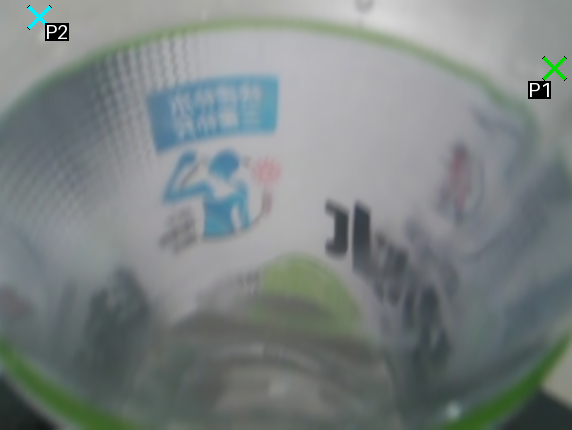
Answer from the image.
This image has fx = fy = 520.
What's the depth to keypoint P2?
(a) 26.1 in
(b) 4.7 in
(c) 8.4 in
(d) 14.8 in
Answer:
(d)
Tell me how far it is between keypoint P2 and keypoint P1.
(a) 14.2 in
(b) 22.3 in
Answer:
(a)
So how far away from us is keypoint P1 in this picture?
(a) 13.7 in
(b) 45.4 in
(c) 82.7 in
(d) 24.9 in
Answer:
(a)
